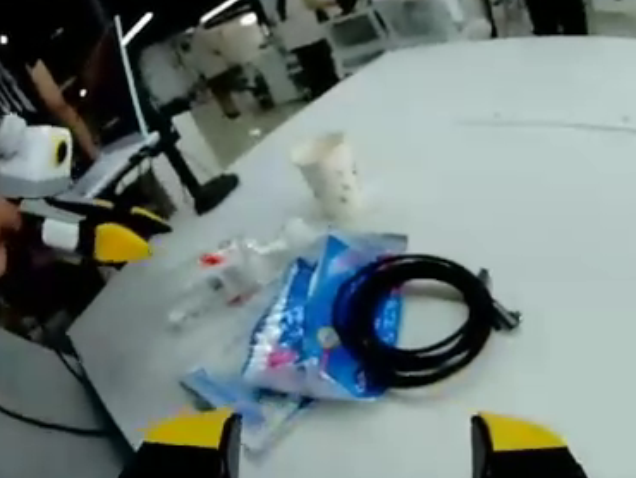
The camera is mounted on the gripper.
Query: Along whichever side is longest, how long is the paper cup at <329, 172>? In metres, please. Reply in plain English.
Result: Tip to tip, the paper cup at <329, 172> measures about 0.099 metres.
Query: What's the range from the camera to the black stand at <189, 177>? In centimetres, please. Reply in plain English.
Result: Looking through the camera, the black stand at <189, 177> is about 78.5 centimetres away.
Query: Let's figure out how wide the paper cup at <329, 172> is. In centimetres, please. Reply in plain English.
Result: The breadth of the paper cup at <329, 172> is about 5.2 centimetres.
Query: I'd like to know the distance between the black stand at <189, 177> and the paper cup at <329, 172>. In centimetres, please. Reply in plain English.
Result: The black stand at <189, 177> and the paper cup at <329, 172> sit about 53.8 centimetres from each other.
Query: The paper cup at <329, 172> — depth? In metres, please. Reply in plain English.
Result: From the lens, the paper cup at <329, 172> is about 0.379 metres away.
